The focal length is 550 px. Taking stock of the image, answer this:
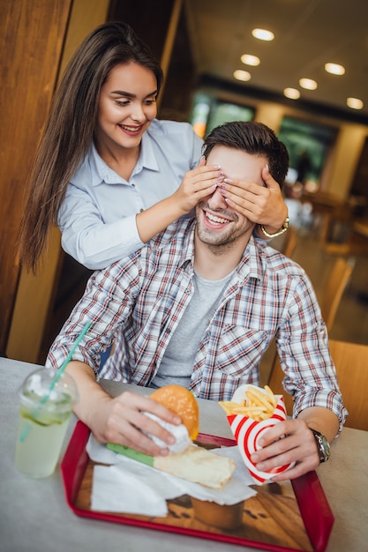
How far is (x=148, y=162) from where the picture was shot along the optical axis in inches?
75.0

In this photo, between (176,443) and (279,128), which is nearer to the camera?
(176,443)

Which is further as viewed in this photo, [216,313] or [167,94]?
[167,94]

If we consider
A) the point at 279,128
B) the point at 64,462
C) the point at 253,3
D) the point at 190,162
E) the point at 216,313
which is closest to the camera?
the point at 64,462

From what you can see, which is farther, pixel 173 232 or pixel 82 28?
pixel 82 28

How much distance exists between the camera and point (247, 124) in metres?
1.54

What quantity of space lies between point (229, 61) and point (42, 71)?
321 inches

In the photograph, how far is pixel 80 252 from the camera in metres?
1.60

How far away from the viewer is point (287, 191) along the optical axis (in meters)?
15.6

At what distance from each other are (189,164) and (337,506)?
1331mm

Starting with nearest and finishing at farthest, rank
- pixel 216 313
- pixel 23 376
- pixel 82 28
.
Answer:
pixel 23 376
pixel 216 313
pixel 82 28

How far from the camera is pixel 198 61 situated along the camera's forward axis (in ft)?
31.3

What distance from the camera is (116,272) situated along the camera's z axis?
5.00 feet

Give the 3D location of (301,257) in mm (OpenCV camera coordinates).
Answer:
(1822, -281, 8555)

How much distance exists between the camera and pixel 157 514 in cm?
88

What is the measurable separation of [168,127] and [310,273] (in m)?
5.50

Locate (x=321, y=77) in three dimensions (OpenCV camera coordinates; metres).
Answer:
(2.19, -3.17, 8.77)

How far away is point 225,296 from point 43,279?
1369 mm

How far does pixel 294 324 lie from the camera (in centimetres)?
155

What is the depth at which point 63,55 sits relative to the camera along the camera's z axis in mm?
2133

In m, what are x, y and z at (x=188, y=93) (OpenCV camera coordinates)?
(0.07, -3.02, 9.08)

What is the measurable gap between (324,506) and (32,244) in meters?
1.10

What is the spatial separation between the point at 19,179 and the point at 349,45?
5.32 m
